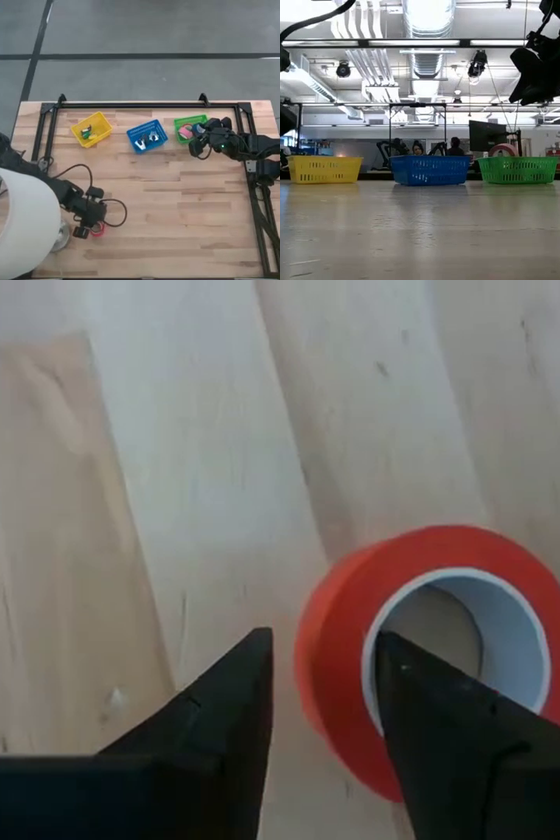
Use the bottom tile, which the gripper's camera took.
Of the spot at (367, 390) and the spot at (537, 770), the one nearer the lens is the spot at (537, 770).
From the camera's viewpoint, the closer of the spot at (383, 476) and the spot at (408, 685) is the spot at (408, 685).
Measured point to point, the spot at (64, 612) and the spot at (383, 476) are 9.0 centimeters apart.
